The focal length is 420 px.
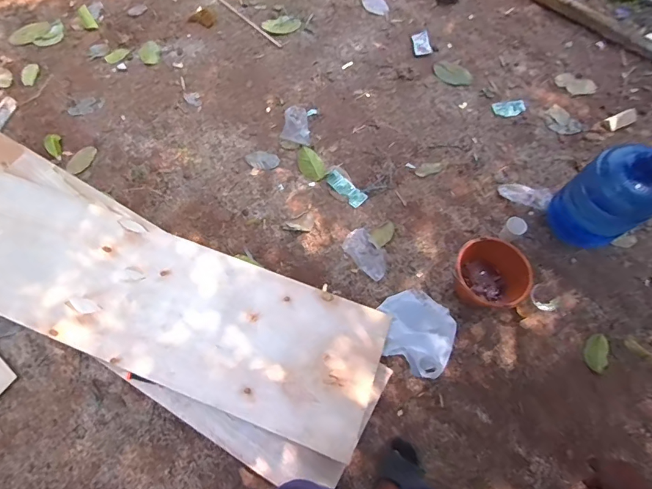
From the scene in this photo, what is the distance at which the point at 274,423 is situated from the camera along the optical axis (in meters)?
1.274

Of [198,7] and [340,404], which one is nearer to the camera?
[340,404]

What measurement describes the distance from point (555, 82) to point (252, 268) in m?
1.633

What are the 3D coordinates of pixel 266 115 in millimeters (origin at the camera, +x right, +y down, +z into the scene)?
(-262, -564, 1812)

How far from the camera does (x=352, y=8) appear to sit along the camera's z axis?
6.750 feet

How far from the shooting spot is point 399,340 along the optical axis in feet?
4.732

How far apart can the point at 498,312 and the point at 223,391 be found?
0.989 metres

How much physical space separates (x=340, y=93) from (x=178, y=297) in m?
1.132

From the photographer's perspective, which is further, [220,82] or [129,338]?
[220,82]

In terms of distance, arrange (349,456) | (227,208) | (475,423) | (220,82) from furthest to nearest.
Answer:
(220,82), (227,208), (475,423), (349,456)

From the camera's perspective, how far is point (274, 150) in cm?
174.3

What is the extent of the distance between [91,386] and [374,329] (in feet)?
3.179

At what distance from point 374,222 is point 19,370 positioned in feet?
4.480

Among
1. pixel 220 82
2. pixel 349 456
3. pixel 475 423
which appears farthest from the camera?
pixel 220 82

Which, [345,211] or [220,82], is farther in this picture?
[220,82]

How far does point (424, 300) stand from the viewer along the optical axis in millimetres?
1486

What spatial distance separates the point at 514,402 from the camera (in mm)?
1439

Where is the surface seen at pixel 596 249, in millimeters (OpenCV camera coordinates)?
(1024, 20, 1672)

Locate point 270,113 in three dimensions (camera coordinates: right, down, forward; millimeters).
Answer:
(-246, -570, 1812)

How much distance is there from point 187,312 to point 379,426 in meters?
0.733

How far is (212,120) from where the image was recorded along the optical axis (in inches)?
69.73

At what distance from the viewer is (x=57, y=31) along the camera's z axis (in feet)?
6.130

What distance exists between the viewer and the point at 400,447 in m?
1.336
